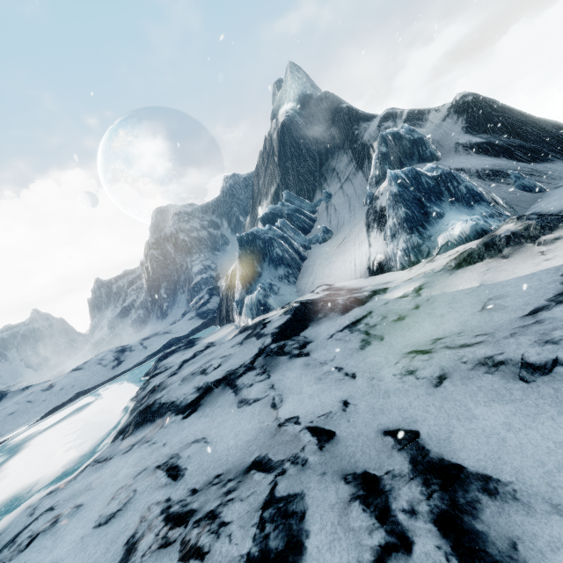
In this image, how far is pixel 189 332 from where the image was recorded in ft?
118

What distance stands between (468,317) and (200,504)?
7.38 meters

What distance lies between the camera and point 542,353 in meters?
4.71

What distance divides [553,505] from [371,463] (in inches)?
76.8

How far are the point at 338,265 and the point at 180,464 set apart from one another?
690 inches

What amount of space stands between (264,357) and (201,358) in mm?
6520

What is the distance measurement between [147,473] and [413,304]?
911cm

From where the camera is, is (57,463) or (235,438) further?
(57,463)

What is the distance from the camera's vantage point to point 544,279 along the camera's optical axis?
7.16 meters

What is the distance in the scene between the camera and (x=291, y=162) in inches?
1593

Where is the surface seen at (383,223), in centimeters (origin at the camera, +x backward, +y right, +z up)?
(-1992, 719, 408)

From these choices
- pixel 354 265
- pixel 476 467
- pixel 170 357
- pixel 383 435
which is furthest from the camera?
pixel 170 357

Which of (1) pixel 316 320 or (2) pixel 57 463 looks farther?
(2) pixel 57 463

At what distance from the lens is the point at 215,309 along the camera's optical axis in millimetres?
44531

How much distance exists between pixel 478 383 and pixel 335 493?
10.2ft

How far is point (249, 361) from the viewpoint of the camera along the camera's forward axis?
1041 centimetres

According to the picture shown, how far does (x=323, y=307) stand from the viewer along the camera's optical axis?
12.5m

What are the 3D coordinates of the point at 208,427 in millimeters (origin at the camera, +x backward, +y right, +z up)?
(-7824, -2042, -4071)

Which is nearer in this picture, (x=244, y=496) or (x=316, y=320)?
(x=244, y=496)

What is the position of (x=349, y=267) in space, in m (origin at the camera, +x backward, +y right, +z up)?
(-20.30, 4.92, 0.98)

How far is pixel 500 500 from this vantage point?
3.05 m

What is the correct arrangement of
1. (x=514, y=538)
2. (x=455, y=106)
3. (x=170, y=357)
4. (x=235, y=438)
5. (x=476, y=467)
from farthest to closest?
(x=455, y=106), (x=170, y=357), (x=235, y=438), (x=476, y=467), (x=514, y=538)

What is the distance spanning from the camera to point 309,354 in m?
9.23
